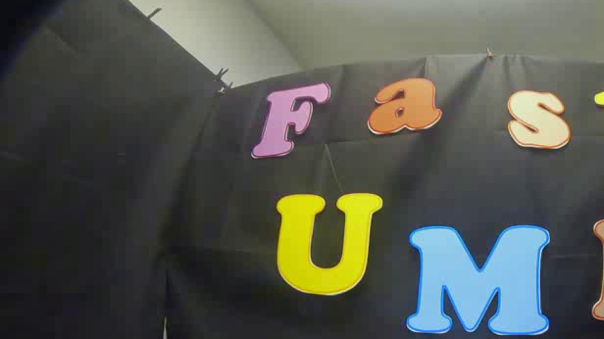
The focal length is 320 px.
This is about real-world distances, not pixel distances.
- Determine the distance from pixel (341, 244) to pixel (391, 189). No need to be exact. Write numbers in words.
- twenty-one centimetres
- Need the closer of pixel (341, 244) and pixel (325, 73) to the camera.
- pixel (341, 244)
- Could you check if pixel (391, 189) is closer to the camera than 100 centimetres? Answer yes or no.
- yes
- Is the distance from the camera to pixel (338, 217) greater than the distance to pixel (476, 212)? Answer yes or no.
- yes
